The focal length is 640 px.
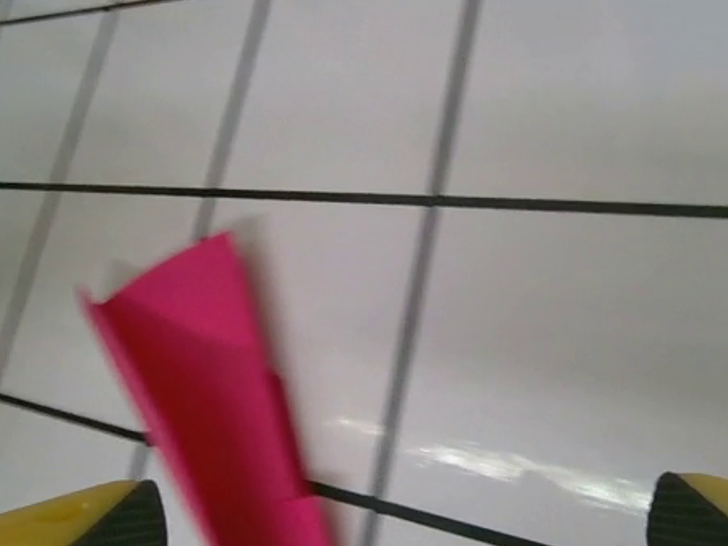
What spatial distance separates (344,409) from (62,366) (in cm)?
13.9

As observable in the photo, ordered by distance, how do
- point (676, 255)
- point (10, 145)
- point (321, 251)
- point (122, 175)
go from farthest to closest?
point (10, 145), point (122, 175), point (321, 251), point (676, 255)

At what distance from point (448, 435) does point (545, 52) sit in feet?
0.426

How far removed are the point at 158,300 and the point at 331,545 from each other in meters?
0.107

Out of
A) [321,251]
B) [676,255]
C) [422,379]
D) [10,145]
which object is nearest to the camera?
[676,255]

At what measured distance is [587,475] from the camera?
172mm

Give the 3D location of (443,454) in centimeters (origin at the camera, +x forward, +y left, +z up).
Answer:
(19.2, -2.4, -5.5)

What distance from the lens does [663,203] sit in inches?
7.15

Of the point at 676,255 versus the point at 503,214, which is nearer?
the point at 676,255

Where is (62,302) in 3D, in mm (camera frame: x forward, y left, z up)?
(289, 134, -13)

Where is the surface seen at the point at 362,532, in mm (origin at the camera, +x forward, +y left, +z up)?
(197, 0, -80)

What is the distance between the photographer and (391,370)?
207mm

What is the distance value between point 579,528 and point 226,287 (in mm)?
142

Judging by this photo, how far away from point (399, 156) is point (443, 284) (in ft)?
0.169

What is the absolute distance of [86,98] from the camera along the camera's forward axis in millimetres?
323

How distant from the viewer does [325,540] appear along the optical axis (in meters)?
0.200

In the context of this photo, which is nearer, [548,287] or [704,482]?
[704,482]

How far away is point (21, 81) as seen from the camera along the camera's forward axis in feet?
1.163

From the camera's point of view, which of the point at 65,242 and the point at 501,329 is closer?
the point at 501,329

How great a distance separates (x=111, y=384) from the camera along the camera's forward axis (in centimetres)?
26.2

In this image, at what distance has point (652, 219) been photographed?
182mm

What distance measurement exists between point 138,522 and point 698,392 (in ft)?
0.465

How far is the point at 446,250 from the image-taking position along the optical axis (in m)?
0.210
